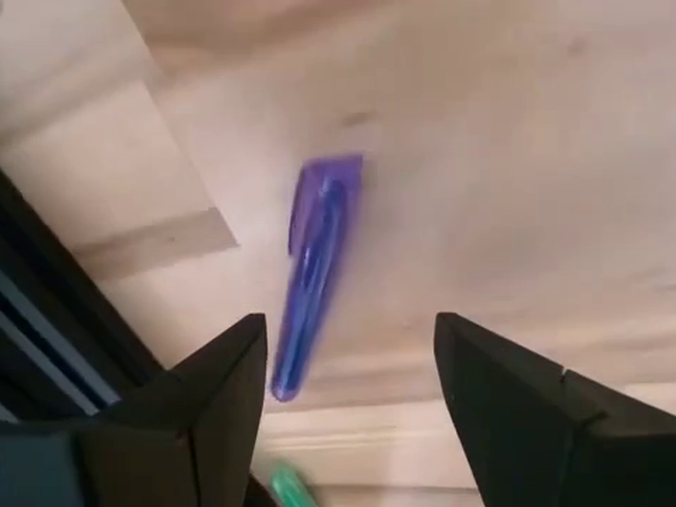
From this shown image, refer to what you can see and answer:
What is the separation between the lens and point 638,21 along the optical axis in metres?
0.08

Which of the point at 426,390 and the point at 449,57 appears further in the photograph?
the point at 426,390

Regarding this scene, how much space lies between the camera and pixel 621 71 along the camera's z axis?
8.3 centimetres

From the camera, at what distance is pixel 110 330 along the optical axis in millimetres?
139

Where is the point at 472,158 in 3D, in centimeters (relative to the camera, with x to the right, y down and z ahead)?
(2.8, -2.0, 9.7)

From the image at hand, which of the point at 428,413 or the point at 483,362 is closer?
the point at 483,362

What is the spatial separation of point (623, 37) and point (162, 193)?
0.10 m

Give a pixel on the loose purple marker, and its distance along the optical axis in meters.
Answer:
(314, 271), 0.113 meters

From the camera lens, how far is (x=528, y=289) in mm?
114

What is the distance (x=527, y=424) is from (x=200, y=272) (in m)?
0.09

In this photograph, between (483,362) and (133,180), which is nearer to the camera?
(483,362)

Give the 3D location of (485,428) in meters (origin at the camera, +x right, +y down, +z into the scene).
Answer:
(0.026, 0.032, 0.083)

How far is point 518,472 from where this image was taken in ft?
0.24

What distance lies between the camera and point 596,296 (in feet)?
0.37

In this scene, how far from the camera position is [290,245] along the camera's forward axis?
11.5cm

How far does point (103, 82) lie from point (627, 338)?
0.14 m

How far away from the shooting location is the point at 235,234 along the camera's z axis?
0.12 m

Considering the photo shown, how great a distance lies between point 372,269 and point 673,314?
7.2 centimetres
